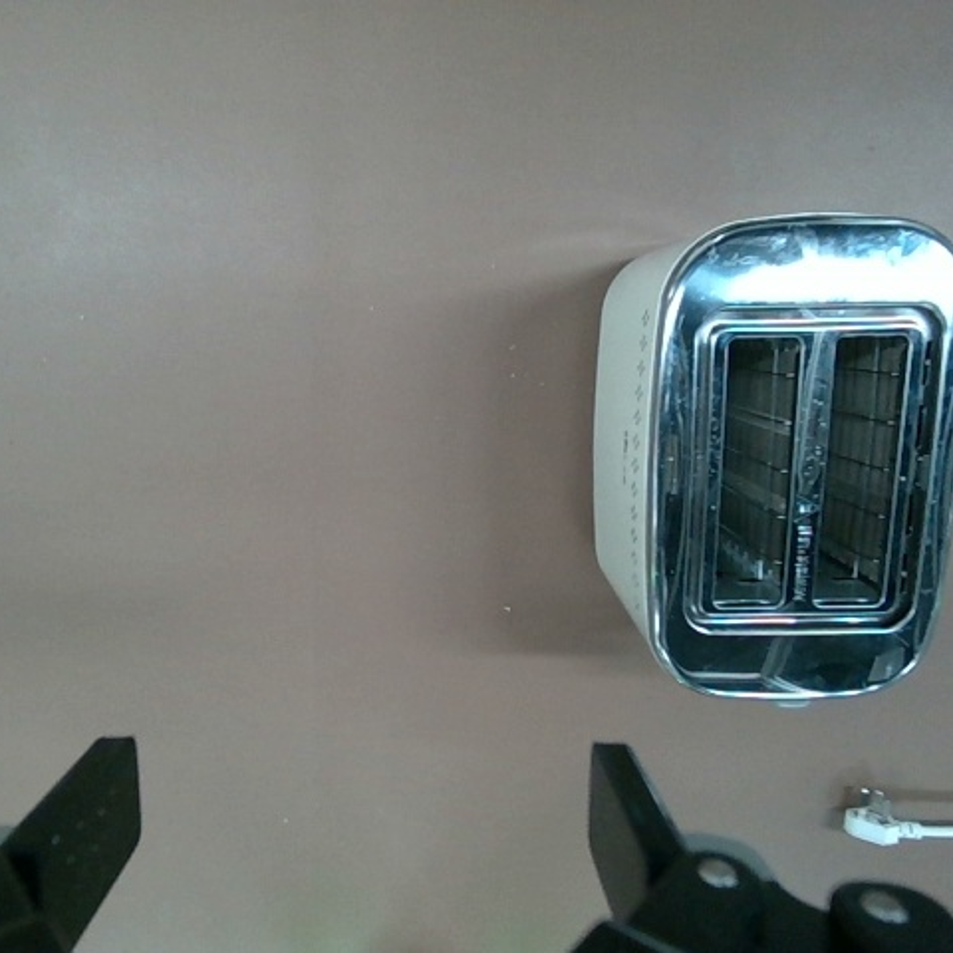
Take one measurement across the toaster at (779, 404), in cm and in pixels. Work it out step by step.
Actual size: about 24.9 cm
Edge pixels: (757, 695), (794, 216)
Size in the image = sqrt((794 - 757)^2 + (695 - 216)^2) = 480 px
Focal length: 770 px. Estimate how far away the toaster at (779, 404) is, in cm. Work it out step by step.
Distance = focal length * actual size / size in the image = 770 * 24.9 / 480 = 39.9 cm
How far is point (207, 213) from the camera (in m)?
0.544
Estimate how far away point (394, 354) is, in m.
0.560
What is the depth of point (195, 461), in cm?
57.8
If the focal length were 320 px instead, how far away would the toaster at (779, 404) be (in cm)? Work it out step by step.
Distance = focal length * actual size / size in the image = 320 * 24.9 / 480 = 16.6 cm
